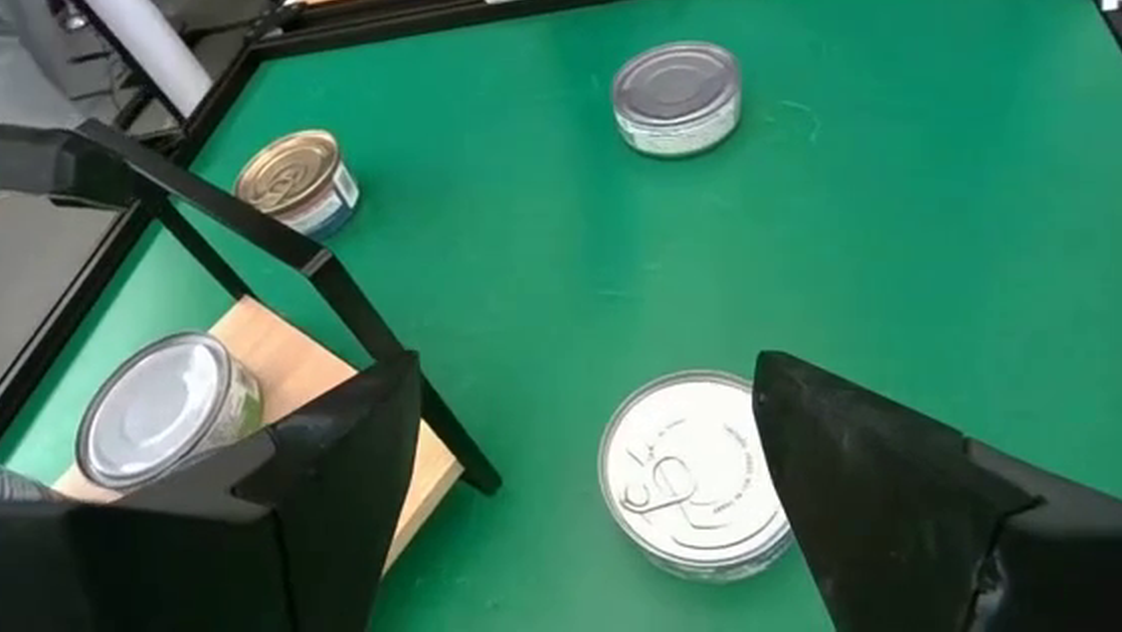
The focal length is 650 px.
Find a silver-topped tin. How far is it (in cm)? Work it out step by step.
Pixel: (674, 91)
Endpoints: (612, 99), (740, 99)
Apparent size = 740 - 612 = 128 px
Physical size ≈ 8.3 cm
Depth = focal length * physical size / apparent size = 650 * 8.3 / 128 = 42.1 cm
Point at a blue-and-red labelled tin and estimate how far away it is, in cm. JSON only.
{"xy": [296, 182], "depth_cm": 47.0}
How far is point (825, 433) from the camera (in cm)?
8.2
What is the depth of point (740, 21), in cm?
51.1
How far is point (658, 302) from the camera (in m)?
0.369
